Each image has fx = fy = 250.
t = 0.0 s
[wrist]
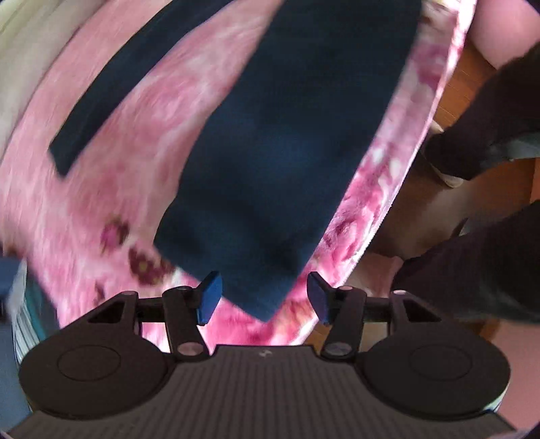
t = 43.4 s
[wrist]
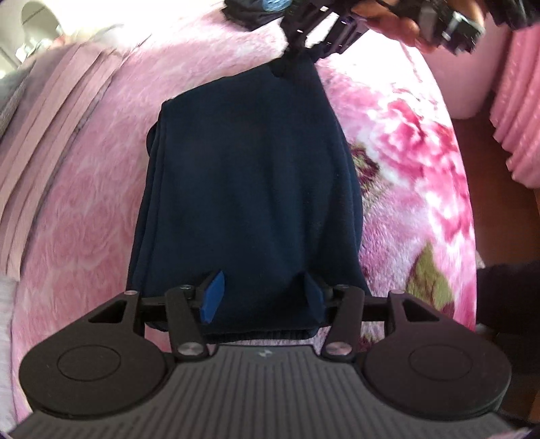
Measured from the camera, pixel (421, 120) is 21 cm away.
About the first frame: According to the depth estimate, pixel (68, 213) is 26 cm from the camera.
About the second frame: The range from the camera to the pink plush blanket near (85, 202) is 39 cm.
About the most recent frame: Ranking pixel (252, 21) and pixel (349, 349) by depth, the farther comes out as pixel (252, 21).
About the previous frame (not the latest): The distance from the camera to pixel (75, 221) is 26 cm.
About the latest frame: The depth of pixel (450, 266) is 15 cm.
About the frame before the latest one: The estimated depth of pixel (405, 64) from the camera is 20 cm.
